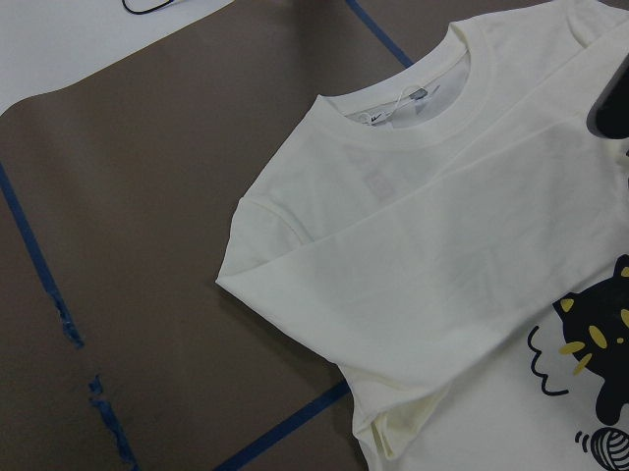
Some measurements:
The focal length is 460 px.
what's the real distance pixel (297, 114) to pixel (279, 411)
273 mm
How much distance lies between pixel (446, 272) and pixel (551, 306), point to point?
87 mm
How far does the camera sit from pixel (277, 258)?
392 mm
